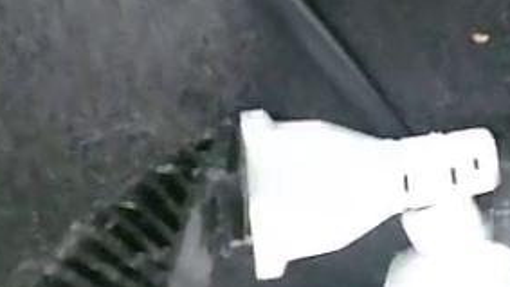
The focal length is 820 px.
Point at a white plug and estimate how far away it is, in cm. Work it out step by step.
Pixel: (323, 183)
Opposite edges: (247, 195), (497, 174)
Span in pixels = sqrt((497 - 247)^2 + (195 - 174)^2) = 251 px
Physical span: about 3.6 cm
Depth = focal length * physical span / span in pixels = 820 * 3.6 / 251 = 11.8 cm
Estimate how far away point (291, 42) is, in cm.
11.9
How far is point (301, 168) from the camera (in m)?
0.116
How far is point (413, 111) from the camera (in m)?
0.124
